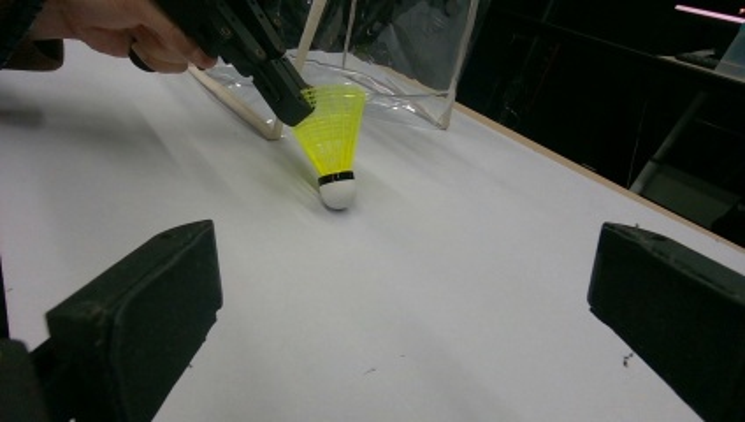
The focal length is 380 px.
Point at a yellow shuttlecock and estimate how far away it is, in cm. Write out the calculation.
Position in the image: (327, 132)
Endpoints: (320, 196), (333, 84)
Apparent span = sqrt((333 - 320)**2 + (196 - 84)**2) = 113 px
Physical span ~ 8.2 cm
Distance = focal length * physical span / apparent span = 380 * 8.2 / 113 = 27.6 cm
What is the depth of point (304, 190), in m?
0.291
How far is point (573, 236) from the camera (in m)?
0.321
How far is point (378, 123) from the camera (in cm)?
44.3
